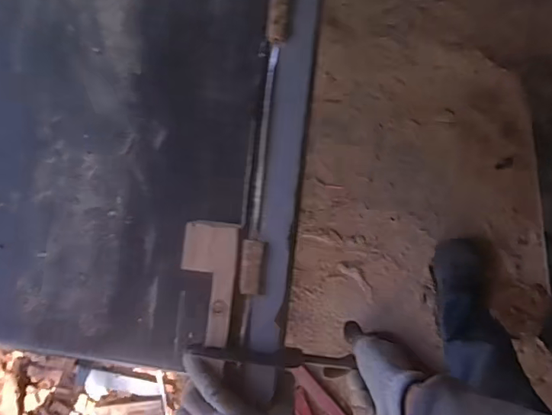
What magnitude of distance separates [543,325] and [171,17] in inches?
48.10

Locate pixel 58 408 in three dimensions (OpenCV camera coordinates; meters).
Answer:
(-0.630, 0.582, 1.410)

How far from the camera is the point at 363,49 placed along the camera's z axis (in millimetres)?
1301

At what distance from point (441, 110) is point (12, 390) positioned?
145.4 centimetres

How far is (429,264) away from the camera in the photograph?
52.66 inches

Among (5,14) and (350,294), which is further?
(350,294)

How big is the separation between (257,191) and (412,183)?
0.881m

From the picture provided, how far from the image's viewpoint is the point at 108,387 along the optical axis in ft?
4.531

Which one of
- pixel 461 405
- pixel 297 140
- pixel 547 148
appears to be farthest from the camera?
pixel 547 148

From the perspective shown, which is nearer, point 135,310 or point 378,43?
point 135,310

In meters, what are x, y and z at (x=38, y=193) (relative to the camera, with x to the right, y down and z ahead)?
(-0.319, -0.019, 0.655)

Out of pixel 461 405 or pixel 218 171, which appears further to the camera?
pixel 218 171

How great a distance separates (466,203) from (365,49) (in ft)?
1.616

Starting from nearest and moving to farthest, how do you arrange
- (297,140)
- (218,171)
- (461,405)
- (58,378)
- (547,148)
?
(461,405)
(297,140)
(218,171)
(547,148)
(58,378)

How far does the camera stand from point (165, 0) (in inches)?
24.46

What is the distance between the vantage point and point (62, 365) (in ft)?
4.633

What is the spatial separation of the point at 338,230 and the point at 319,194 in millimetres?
115

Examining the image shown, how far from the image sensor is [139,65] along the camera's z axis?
24.88 inches

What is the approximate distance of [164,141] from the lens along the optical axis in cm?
63.2

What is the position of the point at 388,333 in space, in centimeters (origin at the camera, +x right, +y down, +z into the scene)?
(31.5, 35.4, 136.6)

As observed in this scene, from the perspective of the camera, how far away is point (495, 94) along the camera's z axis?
4.127 ft

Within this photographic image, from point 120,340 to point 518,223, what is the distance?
1.050 m

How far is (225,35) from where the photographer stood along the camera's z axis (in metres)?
0.613
